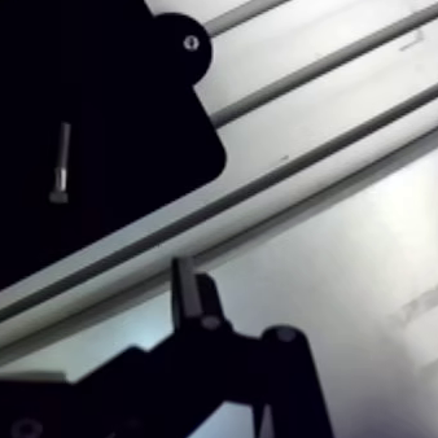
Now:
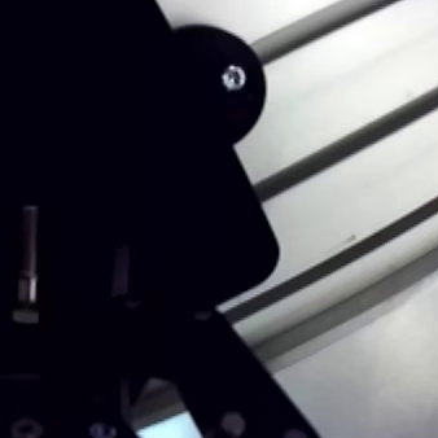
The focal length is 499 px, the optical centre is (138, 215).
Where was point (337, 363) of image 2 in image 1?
[285, 257]
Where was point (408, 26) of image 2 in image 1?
[313, 9]
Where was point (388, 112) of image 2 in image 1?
[302, 67]
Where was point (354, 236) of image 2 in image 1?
[287, 156]
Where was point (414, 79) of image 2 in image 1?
[320, 44]
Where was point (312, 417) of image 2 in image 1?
[272, 309]
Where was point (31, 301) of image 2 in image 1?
[62, 188]
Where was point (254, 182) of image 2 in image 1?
[209, 113]
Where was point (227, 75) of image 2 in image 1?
[186, 41]
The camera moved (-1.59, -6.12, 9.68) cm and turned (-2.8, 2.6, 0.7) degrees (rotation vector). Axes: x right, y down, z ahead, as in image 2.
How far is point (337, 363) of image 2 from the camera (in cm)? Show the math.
Match in image 1: (285, 257)
Lens distortion: too large to triangulate
Depth by eye ~ 22.2 cm
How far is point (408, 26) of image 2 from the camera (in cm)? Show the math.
Match in image 1: (313, 9)
Lens distortion: too large to triangulate
Depth by eye ~ 16.3 cm
